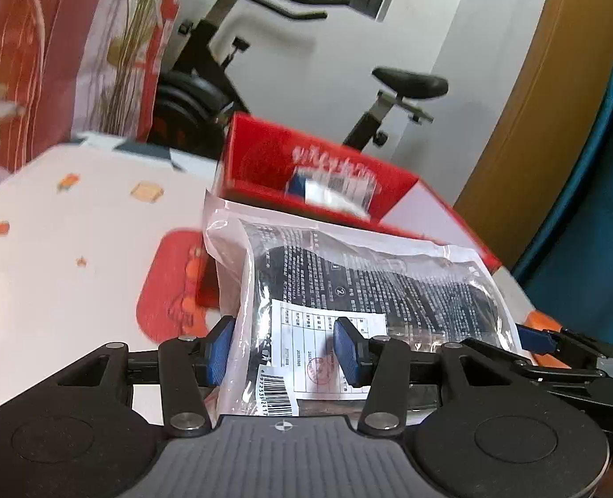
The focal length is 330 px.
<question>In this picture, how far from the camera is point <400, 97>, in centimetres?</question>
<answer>95.3 centimetres</answer>
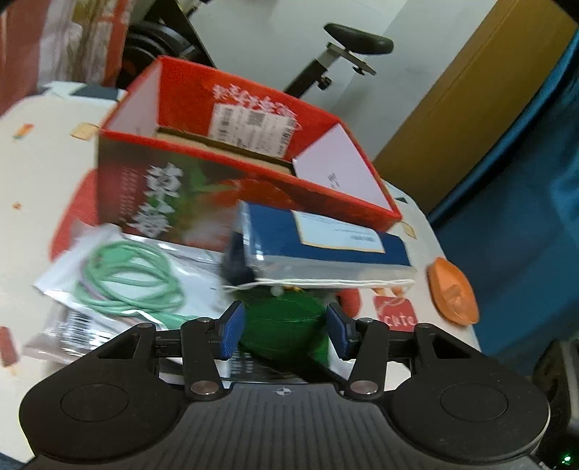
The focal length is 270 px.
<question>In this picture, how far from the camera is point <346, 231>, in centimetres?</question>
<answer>21.7 centimetres</answer>
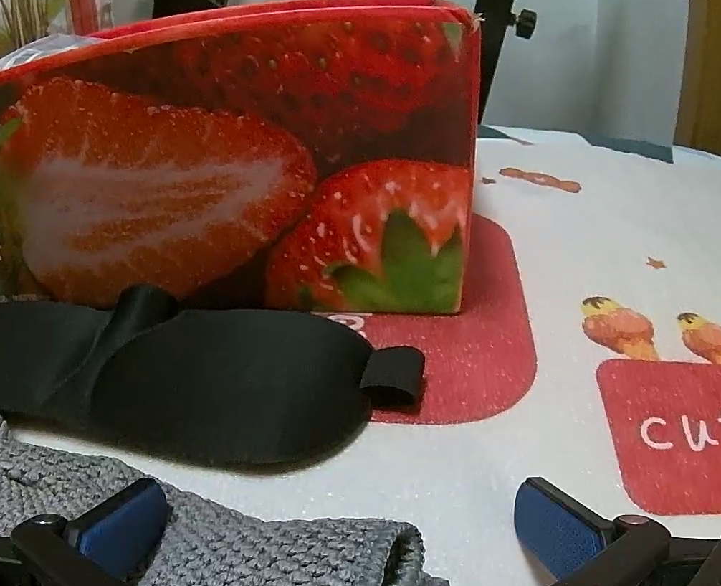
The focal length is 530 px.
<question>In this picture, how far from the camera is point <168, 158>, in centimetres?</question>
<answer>20.4 centimetres</answer>
